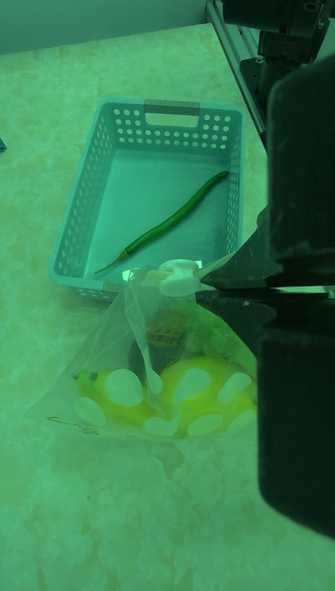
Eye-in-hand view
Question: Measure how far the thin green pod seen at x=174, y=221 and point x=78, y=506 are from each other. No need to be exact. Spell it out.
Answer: Thirty-seven centimetres.

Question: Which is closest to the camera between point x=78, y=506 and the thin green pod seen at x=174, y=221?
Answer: Point x=78, y=506.

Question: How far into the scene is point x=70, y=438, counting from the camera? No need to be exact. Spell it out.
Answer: Thirty-five centimetres.

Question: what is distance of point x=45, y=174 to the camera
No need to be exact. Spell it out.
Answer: Forty-nine centimetres.

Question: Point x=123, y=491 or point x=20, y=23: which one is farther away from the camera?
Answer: Point x=20, y=23.

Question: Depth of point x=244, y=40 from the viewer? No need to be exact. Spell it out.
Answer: Sixty centimetres.

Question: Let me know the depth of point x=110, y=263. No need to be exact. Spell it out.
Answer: Forty-three centimetres.

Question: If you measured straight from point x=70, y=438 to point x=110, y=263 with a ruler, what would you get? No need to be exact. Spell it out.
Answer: Twenty-three centimetres.

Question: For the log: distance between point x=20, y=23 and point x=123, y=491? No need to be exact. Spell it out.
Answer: Eighty-six centimetres.

